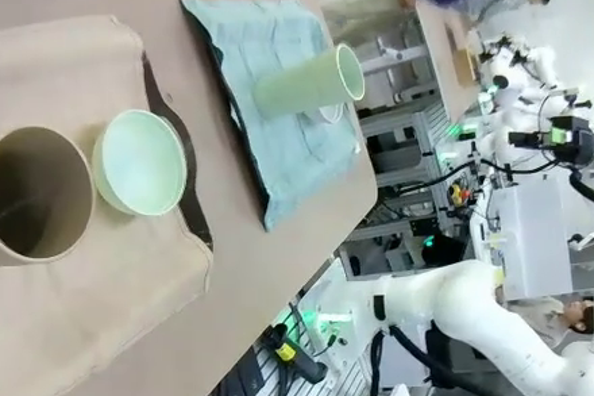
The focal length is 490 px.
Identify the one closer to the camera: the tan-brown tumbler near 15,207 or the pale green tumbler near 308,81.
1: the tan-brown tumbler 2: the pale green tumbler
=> 1
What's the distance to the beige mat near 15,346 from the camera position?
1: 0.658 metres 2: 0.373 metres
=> 2
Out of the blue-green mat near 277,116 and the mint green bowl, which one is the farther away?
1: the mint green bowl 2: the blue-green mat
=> 2
